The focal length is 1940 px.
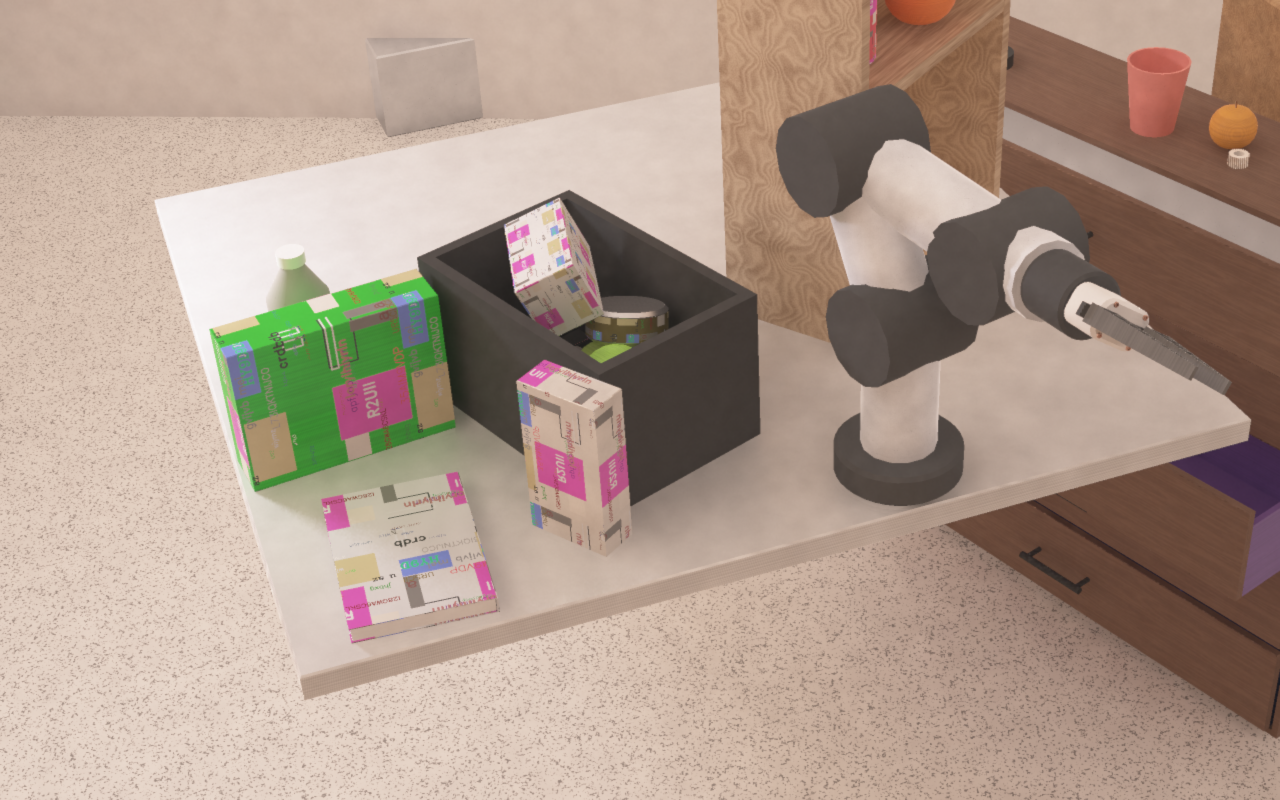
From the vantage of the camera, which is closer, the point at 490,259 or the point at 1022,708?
the point at 490,259

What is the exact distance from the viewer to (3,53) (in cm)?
451.7

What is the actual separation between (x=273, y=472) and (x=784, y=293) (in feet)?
1.933

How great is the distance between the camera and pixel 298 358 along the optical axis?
1906 millimetres

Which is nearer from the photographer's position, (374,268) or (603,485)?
(603,485)

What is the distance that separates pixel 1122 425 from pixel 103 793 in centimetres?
158.8

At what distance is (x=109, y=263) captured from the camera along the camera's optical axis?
4013 mm

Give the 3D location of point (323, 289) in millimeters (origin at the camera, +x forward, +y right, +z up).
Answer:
(2027, -332, 116)

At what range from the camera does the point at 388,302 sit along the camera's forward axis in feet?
6.349

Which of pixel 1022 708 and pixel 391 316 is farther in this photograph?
pixel 1022 708

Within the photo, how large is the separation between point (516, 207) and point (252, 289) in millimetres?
347

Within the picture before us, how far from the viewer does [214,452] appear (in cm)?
344.5

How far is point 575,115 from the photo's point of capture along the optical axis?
2.615 metres

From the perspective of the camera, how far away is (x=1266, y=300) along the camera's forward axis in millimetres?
2327

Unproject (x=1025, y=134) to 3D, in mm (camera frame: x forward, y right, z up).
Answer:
(2847, 567, 391)

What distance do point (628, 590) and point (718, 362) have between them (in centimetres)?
25.1

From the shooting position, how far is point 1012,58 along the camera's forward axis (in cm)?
273.8
